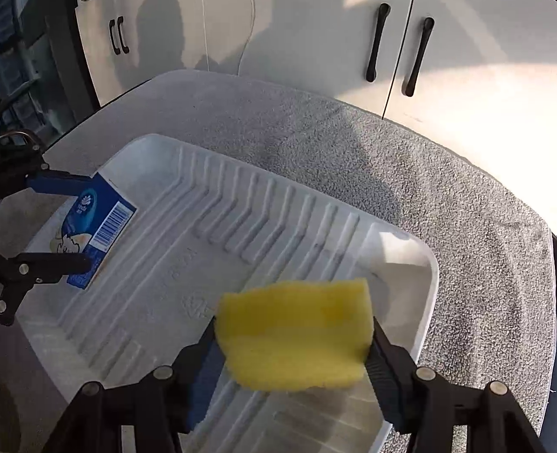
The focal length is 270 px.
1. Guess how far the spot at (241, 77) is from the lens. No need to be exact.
Approximately 0.38 meters.
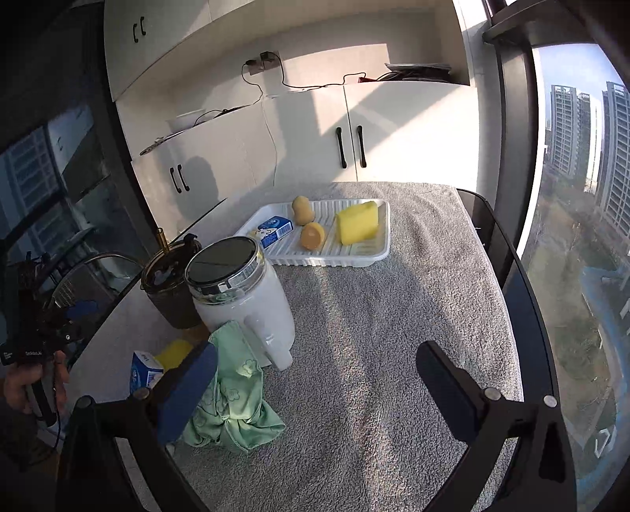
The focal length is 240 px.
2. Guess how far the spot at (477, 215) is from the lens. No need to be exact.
Approximately 0.42 meters.
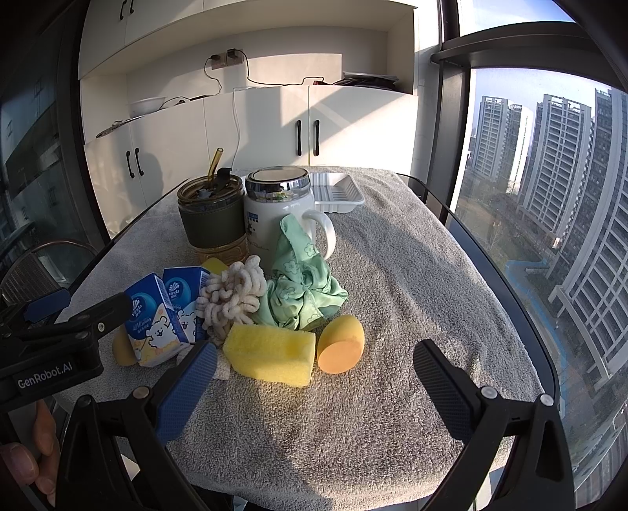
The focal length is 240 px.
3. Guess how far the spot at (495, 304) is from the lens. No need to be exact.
Approximately 0.26 meters.
